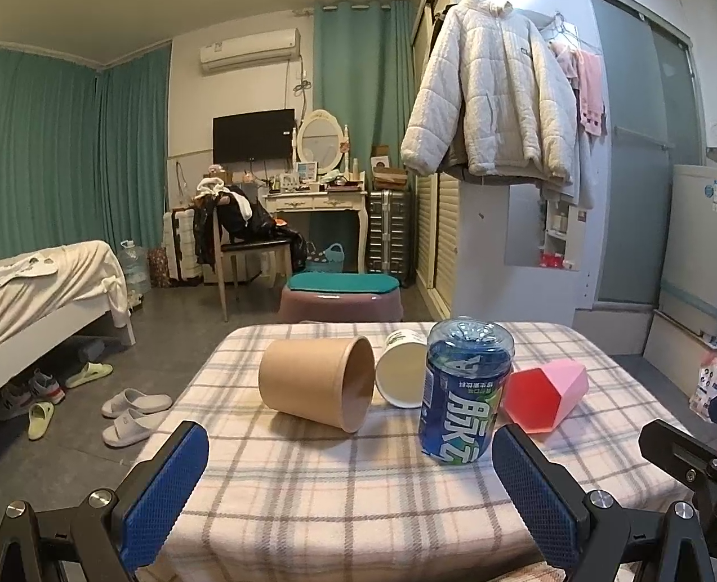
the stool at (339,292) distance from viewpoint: 35 inches.
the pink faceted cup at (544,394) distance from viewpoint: 11 inches.
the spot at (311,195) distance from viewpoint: 95 inches.
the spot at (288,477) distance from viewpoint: 10 inches.
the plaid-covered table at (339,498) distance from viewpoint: 9 inches.
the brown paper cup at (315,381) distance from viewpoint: 11 inches.
